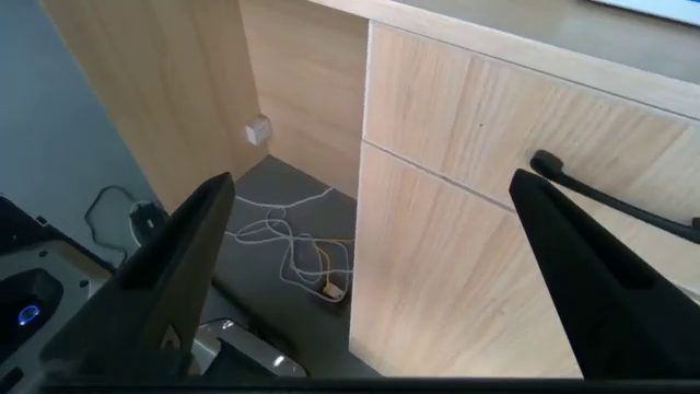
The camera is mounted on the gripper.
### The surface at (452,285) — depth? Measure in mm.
~530 mm

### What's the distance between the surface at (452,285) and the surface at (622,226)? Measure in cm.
~25.5 cm

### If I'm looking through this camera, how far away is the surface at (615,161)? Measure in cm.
~28.3 cm

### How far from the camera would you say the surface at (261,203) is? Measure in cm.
~136.2 cm

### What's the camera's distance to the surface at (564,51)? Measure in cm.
~24.9 cm

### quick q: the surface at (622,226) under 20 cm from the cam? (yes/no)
no

